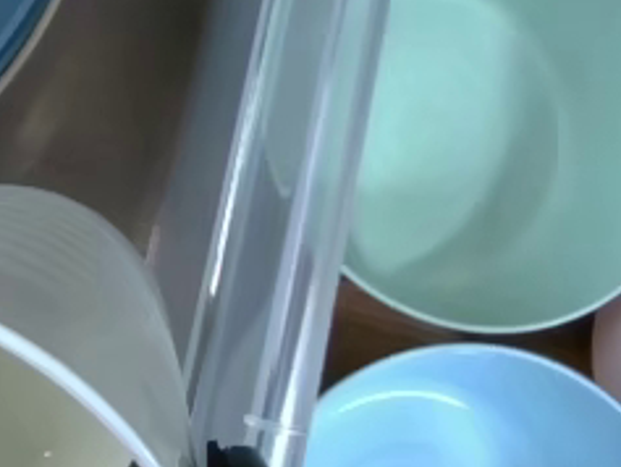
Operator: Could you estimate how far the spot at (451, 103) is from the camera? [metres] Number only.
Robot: 0.269
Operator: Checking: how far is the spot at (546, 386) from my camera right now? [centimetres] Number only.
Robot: 22.9
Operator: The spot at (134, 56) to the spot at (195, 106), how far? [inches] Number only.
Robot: 0.9
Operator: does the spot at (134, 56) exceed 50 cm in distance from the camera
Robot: no
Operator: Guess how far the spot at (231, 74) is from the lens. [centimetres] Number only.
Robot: 25.1
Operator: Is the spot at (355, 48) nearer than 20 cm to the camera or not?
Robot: yes
